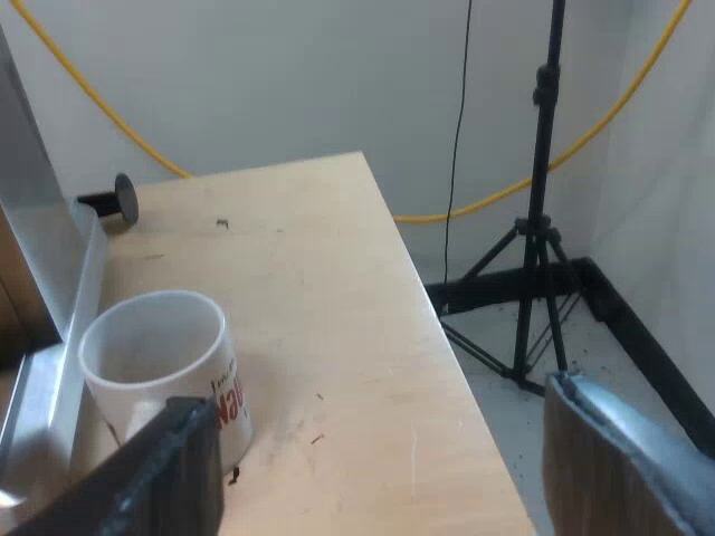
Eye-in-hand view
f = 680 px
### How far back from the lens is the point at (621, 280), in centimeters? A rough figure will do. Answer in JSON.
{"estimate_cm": 152}

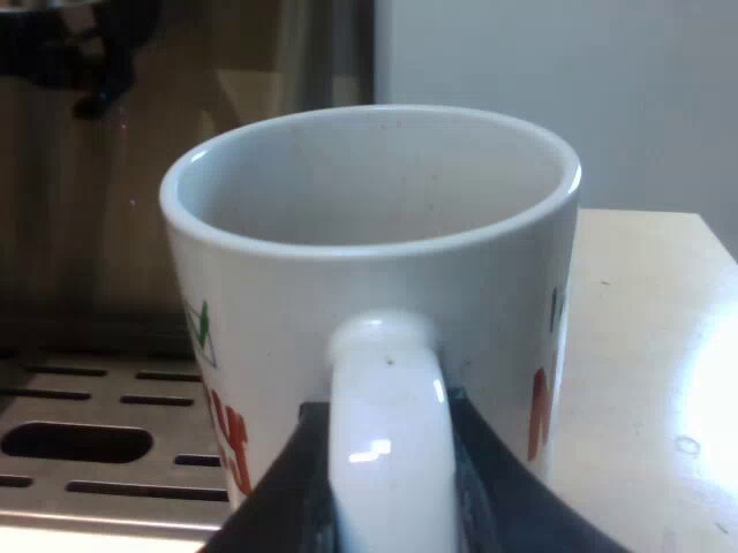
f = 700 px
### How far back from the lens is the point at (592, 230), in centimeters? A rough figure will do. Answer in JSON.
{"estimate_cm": 59}

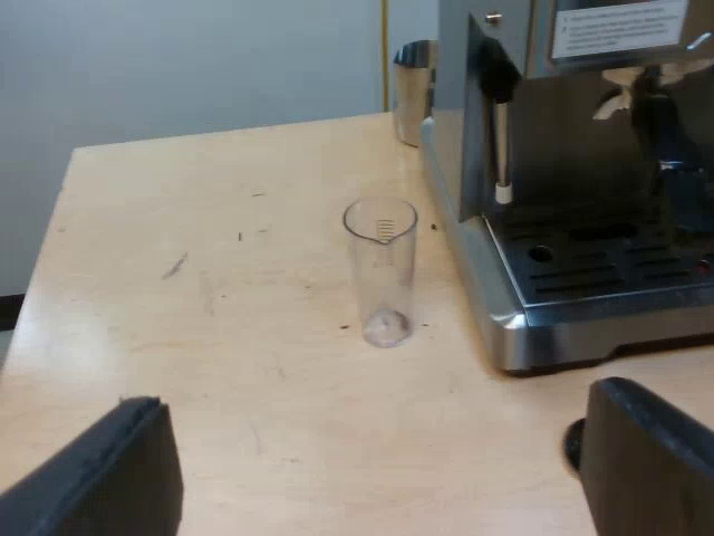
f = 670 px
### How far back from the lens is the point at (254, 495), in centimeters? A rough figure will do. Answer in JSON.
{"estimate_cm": 44}

